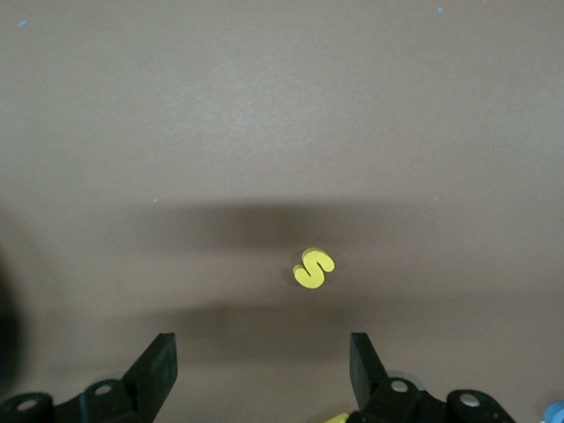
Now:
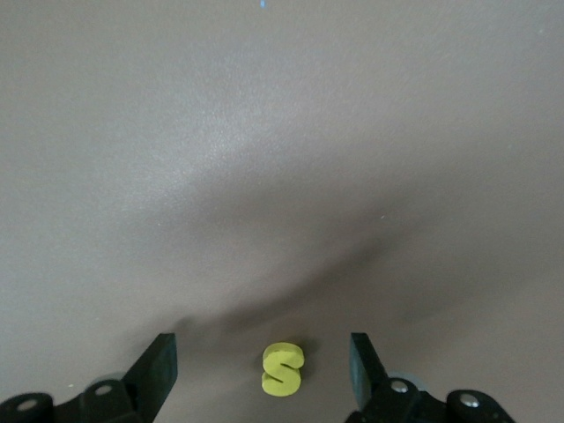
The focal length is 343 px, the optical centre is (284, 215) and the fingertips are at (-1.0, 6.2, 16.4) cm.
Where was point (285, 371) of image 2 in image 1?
[317, 269]
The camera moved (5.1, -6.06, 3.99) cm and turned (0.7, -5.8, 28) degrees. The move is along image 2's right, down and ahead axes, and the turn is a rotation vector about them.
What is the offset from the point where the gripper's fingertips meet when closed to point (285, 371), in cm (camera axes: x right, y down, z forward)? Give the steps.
Match in image 1: (317, 269)
Lens distortion: small
With the camera's turn undone = (317, 269) rotated by (-0.7, 5.8, -28) degrees = (374, 243)
Parallax in y = 243 − 371 = -128 px
Pixels from centre = 243 − 215 = 28 px
Depth = (focal length × move down − pixels from centre × move ahead) ÷ parallax = (343 × (-6.06) − 28 × 3.99) ÷ (-128) = (-2078.58 − 111.72) ÷ (-128) = -2190.3 ÷ (-128) = 17.1 cm
Right of the camera = (x − centre x) × depth ÷ focal length = (285 − 284) × 17.1 ÷ 343 = 0.0 cm
Down from the camera = (y − centre y) × depth ÷ focal length = (371 − 215) × 17.1 ÷ 343 = 7.8 cm
From the fingertips = (right, down, depth) − fingertips = (0.0, 7.8, 17.1) − (-1.0, 6.2, 16.4) = (1.0, 1.6, 0.7) cm
Would closing now pinch that exact spot? maybe
